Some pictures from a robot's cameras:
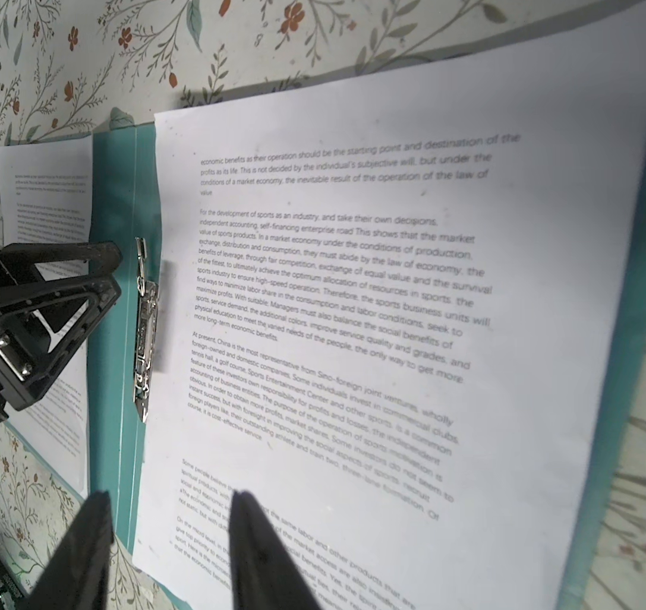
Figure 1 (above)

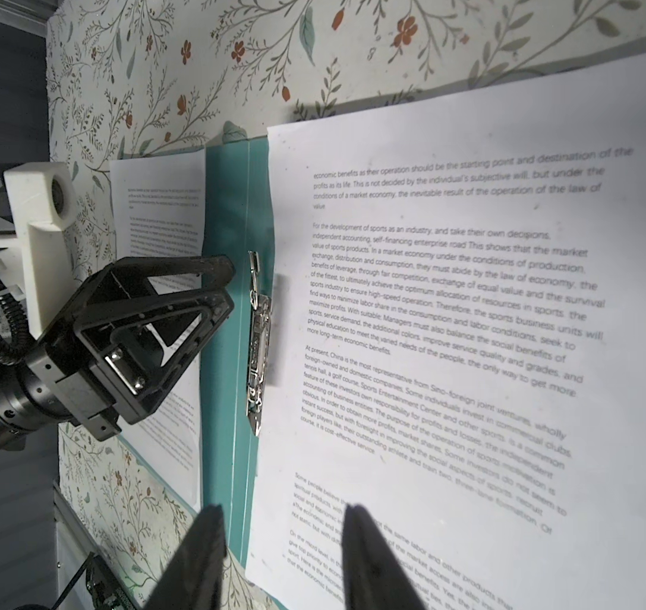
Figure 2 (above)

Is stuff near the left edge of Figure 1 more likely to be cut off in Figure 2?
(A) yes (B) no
(B)
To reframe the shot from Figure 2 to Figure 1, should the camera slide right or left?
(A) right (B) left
(A)
